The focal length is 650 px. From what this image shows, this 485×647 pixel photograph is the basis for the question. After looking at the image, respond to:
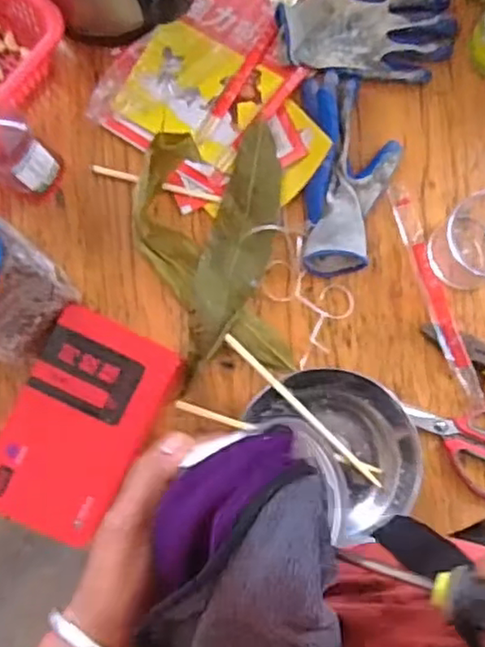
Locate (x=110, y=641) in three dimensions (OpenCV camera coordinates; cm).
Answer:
(-6.9, 16.7, 34.2)

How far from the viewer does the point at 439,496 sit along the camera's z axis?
664 millimetres

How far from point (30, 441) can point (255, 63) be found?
45.4 centimetres

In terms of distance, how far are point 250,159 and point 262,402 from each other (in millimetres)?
256

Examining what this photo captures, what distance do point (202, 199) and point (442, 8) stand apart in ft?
1.090

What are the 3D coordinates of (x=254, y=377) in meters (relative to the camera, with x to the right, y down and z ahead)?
(0.014, 0.057, 0.685)

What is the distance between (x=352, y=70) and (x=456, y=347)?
0.318 metres

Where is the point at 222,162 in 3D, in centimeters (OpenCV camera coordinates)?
(-1.9, -17.0, 69.3)

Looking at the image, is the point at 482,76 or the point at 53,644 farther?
the point at 482,76

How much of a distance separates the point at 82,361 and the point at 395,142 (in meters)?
0.395

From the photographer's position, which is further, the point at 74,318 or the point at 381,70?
the point at 381,70

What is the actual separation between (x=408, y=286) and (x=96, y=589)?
0.462 m

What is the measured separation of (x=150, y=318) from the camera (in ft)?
2.281

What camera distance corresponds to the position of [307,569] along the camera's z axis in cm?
28.7

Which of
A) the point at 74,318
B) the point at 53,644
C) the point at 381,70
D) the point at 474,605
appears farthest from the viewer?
the point at 381,70

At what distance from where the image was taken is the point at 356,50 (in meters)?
0.695

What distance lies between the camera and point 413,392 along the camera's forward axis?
0.673 m

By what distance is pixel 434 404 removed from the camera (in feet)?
2.198

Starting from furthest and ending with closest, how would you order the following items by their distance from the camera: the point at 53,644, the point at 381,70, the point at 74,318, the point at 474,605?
the point at 381,70 → the point at 74,318 → the point at 53,644 → the point at 474,605

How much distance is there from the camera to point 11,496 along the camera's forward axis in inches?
23.98

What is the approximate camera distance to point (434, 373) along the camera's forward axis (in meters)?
0.674

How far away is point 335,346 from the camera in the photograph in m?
0.682

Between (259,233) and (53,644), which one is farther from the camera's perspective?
(259,233)
